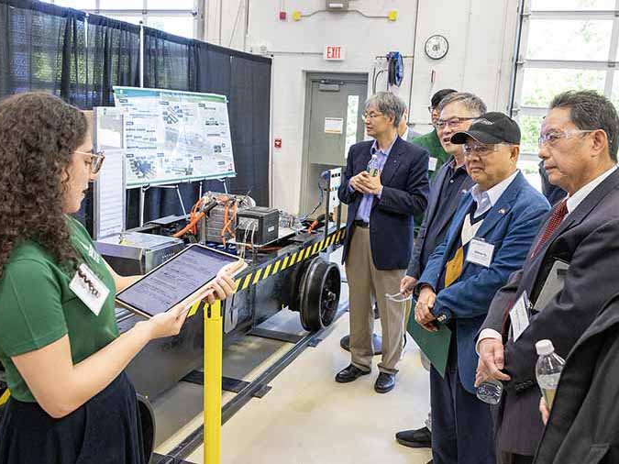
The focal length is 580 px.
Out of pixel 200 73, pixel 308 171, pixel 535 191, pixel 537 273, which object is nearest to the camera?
pixel 537 273

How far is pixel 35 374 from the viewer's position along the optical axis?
1.12 m

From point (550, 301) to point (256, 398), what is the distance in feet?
7.04

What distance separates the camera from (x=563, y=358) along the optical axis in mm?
1420

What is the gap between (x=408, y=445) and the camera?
283cm

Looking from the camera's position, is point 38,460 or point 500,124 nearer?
point 38,460

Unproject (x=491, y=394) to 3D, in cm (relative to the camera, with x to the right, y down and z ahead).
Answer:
(56, 50, 179)

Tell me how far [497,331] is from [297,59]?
5757 millimetres

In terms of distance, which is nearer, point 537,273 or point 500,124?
point 537,273

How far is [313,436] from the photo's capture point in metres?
2.88

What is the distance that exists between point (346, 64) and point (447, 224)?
4.60 meters

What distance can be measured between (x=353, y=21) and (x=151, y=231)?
440cm

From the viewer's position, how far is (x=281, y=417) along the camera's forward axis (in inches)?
120

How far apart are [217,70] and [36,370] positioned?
17.4 feet

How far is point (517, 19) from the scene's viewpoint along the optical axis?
5.92 m

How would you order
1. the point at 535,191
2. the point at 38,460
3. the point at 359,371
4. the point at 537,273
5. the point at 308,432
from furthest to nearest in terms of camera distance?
the point at 359,371 → the point at 308,432 → the point at 535,191 → the point at 537,273 → the point at 38,460

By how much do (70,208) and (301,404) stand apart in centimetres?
223

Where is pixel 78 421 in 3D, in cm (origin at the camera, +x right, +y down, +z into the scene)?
(-51, 42, 128)

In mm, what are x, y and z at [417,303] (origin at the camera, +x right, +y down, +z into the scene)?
(417, 273, 2232)

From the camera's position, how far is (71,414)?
4.17 feet

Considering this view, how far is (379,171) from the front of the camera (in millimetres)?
3306

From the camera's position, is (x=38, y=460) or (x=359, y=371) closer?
(x=38, y=460)

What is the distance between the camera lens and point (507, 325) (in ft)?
5.52
